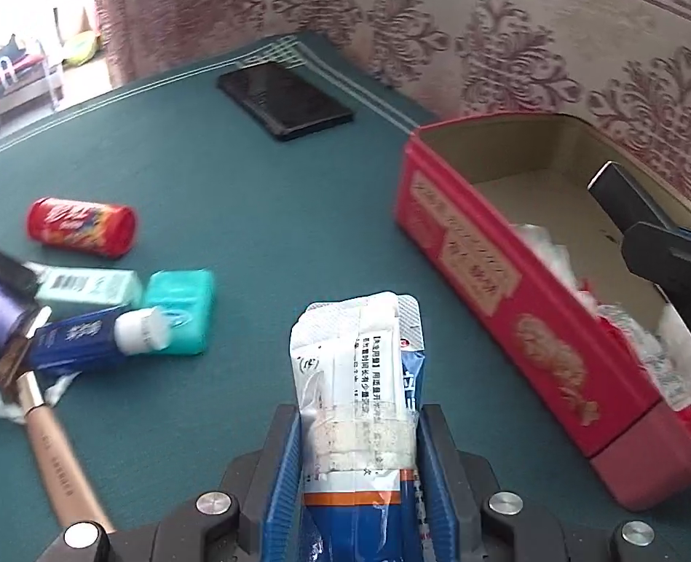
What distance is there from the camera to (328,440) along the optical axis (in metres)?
0.105

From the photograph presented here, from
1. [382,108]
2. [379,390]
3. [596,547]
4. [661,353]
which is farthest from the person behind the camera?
[382,108]

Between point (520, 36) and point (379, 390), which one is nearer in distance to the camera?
point (379, 390)

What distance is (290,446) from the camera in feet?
0.317

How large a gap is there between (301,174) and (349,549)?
0.945ft

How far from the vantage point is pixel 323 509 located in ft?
0.314

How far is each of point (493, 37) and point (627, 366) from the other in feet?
0.919

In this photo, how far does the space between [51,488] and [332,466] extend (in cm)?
16.1

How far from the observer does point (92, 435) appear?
193 mm

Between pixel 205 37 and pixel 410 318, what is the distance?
565 millimetres

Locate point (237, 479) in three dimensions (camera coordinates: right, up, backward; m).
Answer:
(-0.022, -0.040, -0.084)

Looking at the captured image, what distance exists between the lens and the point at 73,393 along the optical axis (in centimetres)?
20.8

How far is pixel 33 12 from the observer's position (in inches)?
95.86

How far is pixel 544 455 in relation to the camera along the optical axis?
18.9 cm

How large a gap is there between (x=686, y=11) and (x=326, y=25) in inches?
17.32

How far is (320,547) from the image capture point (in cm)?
9.2

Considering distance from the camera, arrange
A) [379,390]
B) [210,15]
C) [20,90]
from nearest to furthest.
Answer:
[379,390] < [210,15] < [20,90]

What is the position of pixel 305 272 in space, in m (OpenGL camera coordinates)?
(-0.024, 0.005, -0.269)

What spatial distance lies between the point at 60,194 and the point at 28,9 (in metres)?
3.667

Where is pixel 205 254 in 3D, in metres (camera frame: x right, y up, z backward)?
(-0.090, 0.018, -0.280)

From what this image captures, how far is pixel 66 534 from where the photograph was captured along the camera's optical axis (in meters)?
0.060

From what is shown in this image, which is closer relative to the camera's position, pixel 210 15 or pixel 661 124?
pixel 661 124

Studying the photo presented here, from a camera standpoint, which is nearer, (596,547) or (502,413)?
(596,547)
